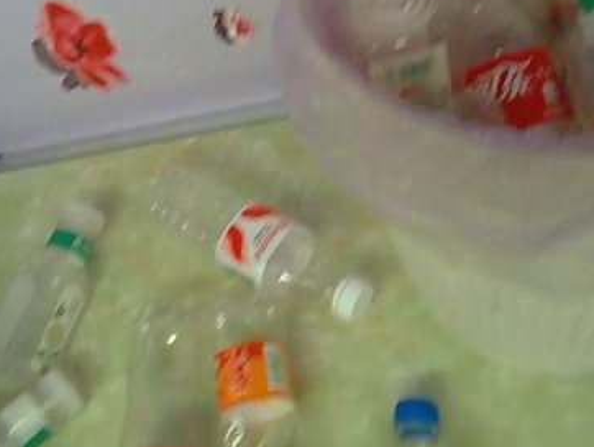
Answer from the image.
Give me the direct distance from the large round translucent pinkish bin at pixel <543, 240> to pixel <553, 17>. approximately 0.252 meters
Note to self: check how much farther pixel <46, 278> is from the camera than the large round translucent pinkish bin at pixel <543, 240>. approximately 0.345 meters
Can you see whether pixel <460, 372> or pixel <504, 7> is farther from the camera? pixel <460, 372>
How far does pixel <502, 150> lie from the point of view of this shot? approximately 0.216 meters
Which has more distance from the camera: pixel <540, 120> or pixel <511, 250>? pixel <540, 120>
